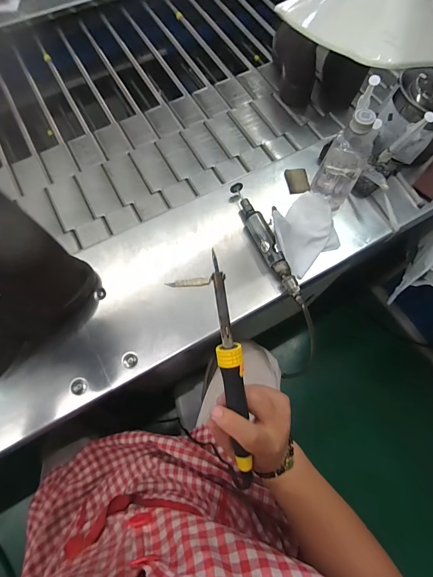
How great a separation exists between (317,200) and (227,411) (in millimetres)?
430

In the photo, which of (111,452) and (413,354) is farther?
(413,354)

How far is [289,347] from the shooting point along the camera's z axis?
123.9 centimetres

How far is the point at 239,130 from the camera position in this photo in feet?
2.395

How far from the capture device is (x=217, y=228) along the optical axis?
57.3cm

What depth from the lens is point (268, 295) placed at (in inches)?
21.17

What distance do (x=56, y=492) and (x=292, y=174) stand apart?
2.402 feet

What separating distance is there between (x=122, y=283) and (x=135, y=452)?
12.33 inches

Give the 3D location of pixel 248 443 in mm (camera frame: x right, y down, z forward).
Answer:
(29, 137, 272)

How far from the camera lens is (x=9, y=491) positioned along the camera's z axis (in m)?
1.102

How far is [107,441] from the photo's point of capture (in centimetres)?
56.5

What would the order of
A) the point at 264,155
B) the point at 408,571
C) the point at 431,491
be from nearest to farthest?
the point at 264,155
the point at 408,571
the point at 431,491

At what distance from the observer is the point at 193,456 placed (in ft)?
1.603

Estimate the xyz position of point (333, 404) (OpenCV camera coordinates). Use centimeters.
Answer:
(64.0, 63.7, 168.7)

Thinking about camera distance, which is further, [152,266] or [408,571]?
[408,571]

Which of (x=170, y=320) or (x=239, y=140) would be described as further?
(x=239, y=140)

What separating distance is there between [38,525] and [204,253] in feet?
1.783

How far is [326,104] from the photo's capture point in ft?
2.642

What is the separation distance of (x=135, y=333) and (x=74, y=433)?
0.431 m

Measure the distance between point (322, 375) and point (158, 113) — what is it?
1.474 m

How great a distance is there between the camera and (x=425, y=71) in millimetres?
560

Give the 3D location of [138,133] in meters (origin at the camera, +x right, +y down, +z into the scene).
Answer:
(-0.183, -0.361, 0.718)

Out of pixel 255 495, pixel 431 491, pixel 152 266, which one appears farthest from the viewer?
pixel 431 491
